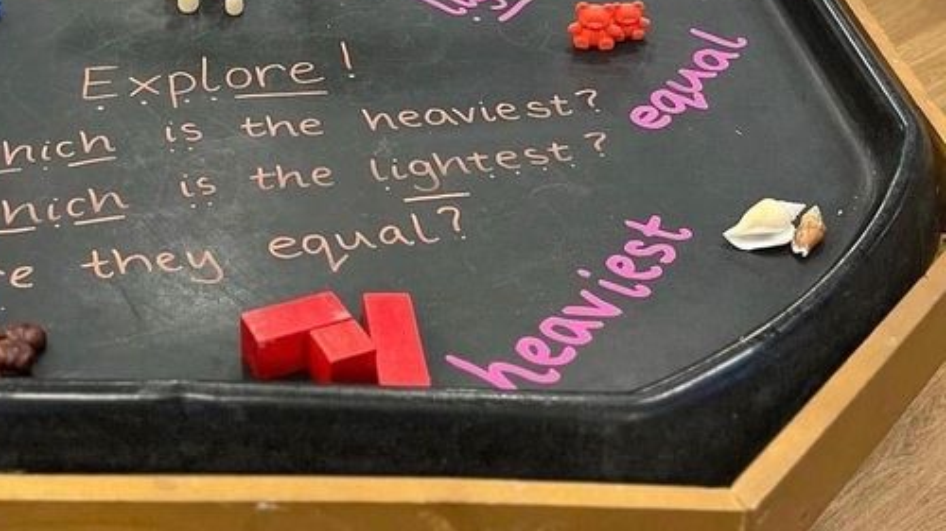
farther target (the point at (333, 390), the point at (173, 74)) - the point at (173, 74)
d(the red plastic block located at (286, 333), the point at (173, 74)) - 250 mm
the red plastic block located at (286, 333) camera depth - 1122 mm
the point at (146, 263) depth value - 1184 mm
